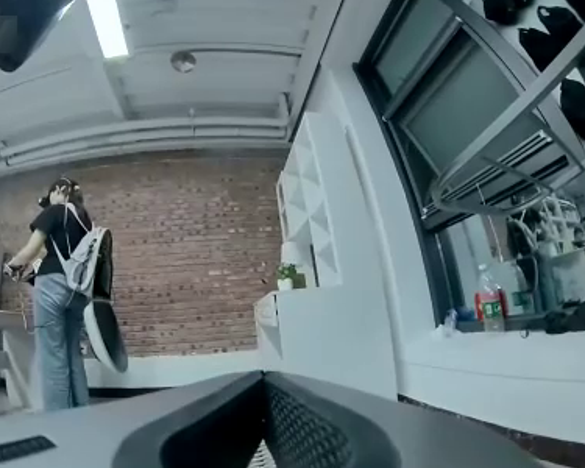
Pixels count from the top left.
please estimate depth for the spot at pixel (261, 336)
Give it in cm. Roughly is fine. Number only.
180
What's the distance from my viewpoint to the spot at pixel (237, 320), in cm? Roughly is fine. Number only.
201
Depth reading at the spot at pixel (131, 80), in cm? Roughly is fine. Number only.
182
